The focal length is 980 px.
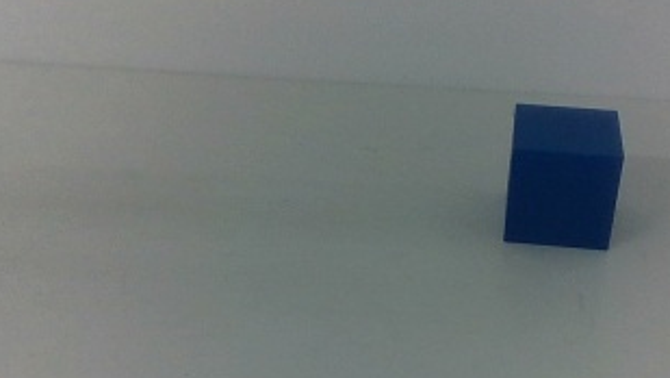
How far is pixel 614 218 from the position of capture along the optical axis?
1.634 feet

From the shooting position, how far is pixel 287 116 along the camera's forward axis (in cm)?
60.0

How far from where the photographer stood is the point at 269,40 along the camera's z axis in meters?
0.651

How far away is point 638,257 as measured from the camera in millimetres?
465

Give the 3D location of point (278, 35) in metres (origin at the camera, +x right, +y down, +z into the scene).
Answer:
(-0.036, -0.099, 0.649)

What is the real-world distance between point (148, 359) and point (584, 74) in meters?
0.363

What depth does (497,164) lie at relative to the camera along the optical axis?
553 millimetres

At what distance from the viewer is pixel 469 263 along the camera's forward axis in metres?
0.460

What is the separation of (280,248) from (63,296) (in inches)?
3.96

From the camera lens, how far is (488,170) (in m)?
0.545

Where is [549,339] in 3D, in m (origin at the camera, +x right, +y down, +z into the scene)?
(0.091, 0.064, 0.409)

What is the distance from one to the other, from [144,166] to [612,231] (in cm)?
25.1

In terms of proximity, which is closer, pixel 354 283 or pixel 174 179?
pixel 354 283

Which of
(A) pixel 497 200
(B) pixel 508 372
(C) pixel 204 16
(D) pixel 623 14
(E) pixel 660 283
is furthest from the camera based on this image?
(C) pixel 204 16

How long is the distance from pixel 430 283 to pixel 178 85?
0.844 ft

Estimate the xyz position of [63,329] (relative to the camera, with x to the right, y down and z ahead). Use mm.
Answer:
(-112, 58, 414)

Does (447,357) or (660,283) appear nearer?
(447,357)

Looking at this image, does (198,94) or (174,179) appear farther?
(198,94)

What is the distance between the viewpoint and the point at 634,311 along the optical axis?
42.6cm

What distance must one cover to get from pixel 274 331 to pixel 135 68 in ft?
1.011

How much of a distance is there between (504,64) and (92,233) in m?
0.293

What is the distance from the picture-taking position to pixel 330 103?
61.7 centimetres

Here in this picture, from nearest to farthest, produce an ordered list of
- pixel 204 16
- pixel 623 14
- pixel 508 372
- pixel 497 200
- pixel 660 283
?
pixel 508 372 → pixel 660 283 → pixel 497 200 → pixel 623 14 → pixel 204 16
